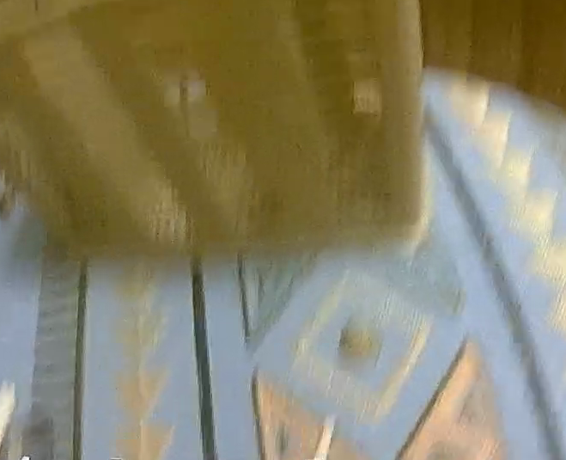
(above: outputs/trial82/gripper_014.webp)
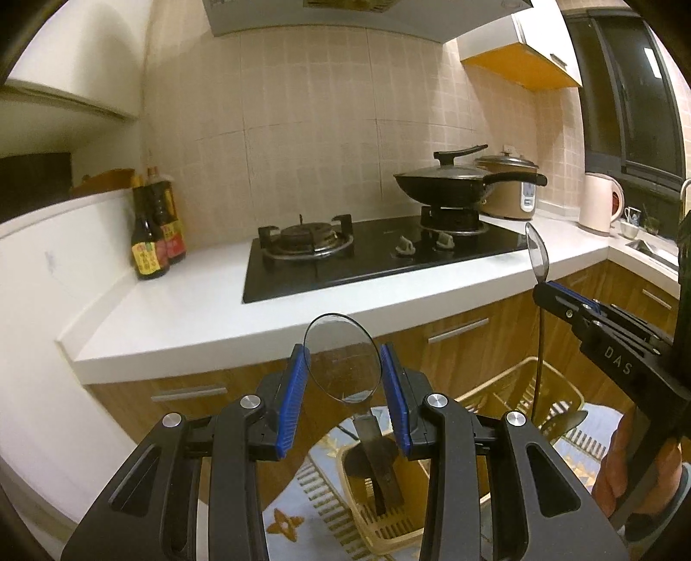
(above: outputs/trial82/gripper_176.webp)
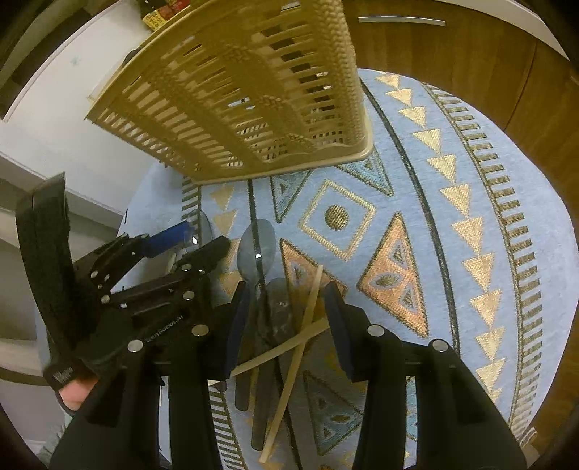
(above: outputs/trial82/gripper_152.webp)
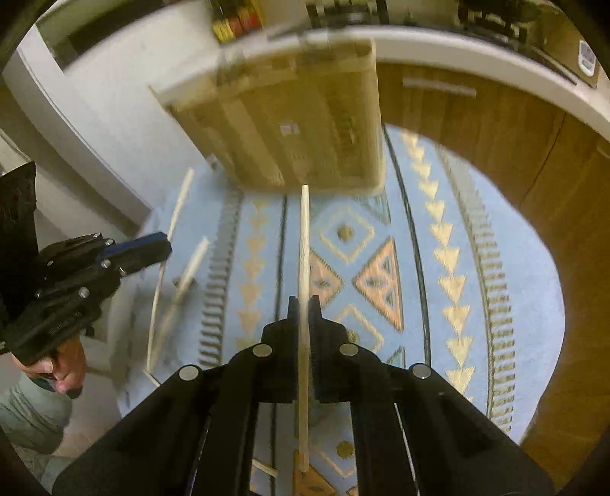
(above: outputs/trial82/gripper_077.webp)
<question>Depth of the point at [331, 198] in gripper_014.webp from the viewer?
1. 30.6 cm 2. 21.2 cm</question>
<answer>2</answer>
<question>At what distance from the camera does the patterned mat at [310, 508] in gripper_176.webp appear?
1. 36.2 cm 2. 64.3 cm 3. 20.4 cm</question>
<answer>3</answer>
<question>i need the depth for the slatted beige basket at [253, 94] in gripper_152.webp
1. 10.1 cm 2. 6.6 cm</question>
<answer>1</answer>
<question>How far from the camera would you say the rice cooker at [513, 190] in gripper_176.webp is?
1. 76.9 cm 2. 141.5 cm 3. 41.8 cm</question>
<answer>1</answer>
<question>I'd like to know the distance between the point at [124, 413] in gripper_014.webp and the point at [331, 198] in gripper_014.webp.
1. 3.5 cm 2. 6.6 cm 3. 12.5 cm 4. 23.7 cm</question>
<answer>3</answer>
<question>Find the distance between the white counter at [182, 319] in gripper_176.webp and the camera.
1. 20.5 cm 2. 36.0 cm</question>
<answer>2</answer>
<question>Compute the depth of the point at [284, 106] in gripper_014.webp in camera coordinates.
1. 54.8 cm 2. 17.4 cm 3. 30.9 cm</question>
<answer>2</answer>
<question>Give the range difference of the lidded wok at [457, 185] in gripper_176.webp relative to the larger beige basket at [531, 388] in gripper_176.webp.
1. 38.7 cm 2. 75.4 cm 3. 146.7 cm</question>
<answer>1</answer>
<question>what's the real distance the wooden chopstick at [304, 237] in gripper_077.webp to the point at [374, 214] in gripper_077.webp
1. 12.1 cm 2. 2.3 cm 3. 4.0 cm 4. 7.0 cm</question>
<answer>1</answer>
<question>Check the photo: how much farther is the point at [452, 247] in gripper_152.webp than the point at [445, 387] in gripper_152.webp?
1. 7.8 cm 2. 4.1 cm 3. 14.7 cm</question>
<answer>1</answer>
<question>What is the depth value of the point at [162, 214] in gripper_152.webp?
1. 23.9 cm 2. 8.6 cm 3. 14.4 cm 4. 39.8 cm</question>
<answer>1</answer>
